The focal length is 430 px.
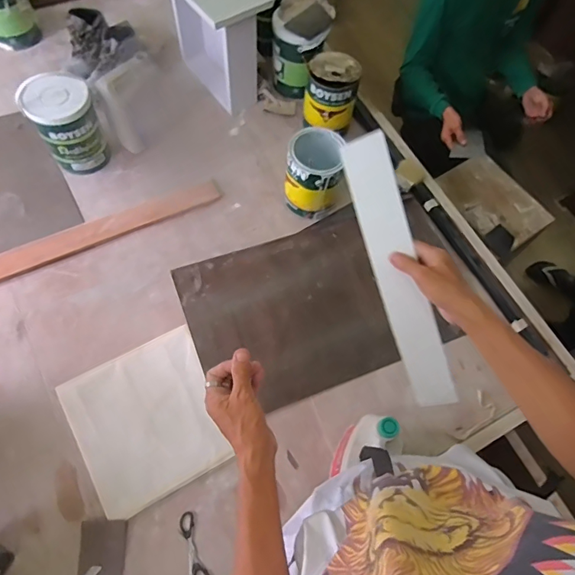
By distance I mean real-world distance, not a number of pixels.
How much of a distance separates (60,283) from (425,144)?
1.291 meters

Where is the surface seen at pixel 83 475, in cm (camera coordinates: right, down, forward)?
(-46.6, 43.2, 97.6)

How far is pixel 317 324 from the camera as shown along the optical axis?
3.805ft

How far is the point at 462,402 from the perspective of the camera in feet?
3.498

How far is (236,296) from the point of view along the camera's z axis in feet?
3.740

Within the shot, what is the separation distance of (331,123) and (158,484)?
1128mm

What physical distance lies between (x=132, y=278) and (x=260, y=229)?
0.376 meters

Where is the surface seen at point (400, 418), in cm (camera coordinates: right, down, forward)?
(29.2, 33.8, 108.5)

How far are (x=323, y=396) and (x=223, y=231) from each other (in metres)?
0.542

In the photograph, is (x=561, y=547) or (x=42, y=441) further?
(x=42, y=441)

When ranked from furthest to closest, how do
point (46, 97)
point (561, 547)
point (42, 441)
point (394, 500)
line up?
1. point (46, 97)
2. point (42, 441)
3. point (394, 500)
4. point (561, 547)

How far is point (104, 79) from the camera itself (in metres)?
1.260

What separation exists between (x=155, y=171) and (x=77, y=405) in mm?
770

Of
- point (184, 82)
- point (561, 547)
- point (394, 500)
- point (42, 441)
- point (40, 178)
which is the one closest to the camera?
point (561, 547)

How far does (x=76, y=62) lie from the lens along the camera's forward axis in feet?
4.924

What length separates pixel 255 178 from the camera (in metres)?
1.413

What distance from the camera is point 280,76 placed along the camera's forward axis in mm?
1491

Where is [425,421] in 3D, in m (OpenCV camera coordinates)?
(0.355, 0.345, 1.079)

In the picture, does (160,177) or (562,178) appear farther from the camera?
(562,178)

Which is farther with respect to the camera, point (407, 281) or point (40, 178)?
point (40, 178)

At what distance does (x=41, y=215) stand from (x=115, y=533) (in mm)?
909

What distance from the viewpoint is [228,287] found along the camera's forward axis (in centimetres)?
115.3

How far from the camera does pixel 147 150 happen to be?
1414 mm
